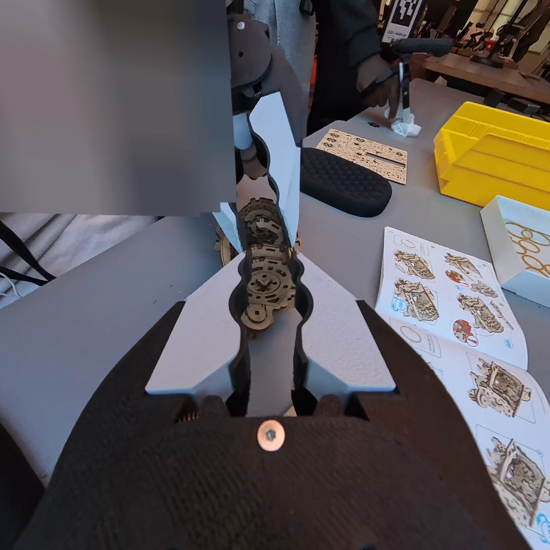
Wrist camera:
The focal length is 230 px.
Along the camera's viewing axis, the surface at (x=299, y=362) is 0.07 m out.
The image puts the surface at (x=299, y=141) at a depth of 0.15 m.
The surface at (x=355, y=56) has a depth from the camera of 0.56 m.
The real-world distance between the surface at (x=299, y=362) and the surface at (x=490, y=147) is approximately 0.46 m.
